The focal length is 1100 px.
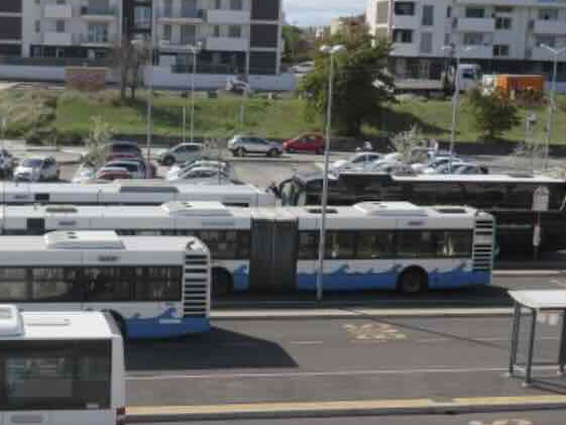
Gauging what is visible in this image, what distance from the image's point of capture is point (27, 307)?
25.5 meters

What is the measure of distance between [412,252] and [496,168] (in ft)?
125

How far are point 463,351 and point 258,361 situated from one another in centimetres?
542

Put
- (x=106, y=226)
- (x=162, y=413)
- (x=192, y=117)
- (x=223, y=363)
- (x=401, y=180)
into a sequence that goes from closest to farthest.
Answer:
(x=162, y=413) < (x=223, y=363) < (x=106, y=226) < (x=401, y=180) < (x=192, y=117)

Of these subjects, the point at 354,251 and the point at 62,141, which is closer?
the point at 354,251

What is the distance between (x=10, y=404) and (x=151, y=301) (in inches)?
330

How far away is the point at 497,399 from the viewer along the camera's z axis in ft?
78.5

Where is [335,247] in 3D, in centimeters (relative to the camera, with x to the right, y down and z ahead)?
(157, 107, 3357)

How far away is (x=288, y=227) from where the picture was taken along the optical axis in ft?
109

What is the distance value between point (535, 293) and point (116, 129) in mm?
57030

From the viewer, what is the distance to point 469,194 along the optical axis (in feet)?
135

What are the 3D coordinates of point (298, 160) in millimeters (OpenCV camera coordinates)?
(973, -3494, 74204)

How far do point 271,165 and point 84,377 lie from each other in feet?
172

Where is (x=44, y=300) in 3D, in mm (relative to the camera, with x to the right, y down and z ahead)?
(-5664, 2086, 25771)

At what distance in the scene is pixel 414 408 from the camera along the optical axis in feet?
75.3

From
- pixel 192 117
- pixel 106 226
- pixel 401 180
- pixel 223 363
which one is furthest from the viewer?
pixel 192 117

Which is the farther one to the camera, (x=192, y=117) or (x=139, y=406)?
(x=192, y=117)

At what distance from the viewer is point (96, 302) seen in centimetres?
2628

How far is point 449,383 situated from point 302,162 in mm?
48900

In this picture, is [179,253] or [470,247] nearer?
[179,253]

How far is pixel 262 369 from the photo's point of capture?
25.4 metres

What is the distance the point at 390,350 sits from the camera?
91.2 feet

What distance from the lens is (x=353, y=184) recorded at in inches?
1607
